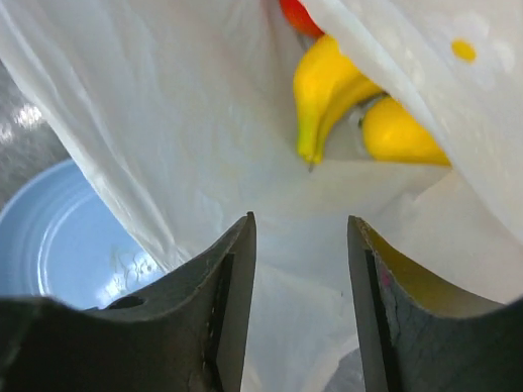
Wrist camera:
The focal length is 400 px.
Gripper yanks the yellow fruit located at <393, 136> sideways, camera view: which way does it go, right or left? left
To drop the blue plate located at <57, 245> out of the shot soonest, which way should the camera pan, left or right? right
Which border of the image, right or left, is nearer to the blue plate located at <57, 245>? left
